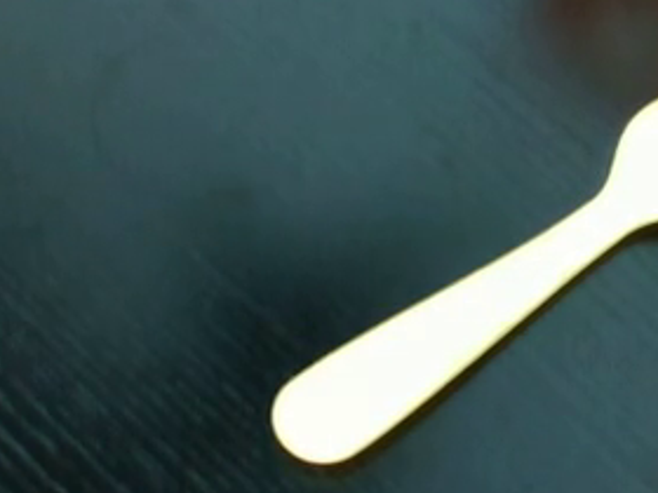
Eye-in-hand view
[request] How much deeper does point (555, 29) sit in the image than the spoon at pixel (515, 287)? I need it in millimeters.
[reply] 56mm behind.
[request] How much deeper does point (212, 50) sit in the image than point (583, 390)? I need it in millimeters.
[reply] 56mm behind.
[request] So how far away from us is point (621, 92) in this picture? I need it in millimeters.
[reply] Close to 378mm.
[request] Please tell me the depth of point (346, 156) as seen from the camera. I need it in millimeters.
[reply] That's 360mm.
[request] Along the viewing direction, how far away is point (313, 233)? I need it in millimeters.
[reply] Roughly 345mm from the viewpoint.
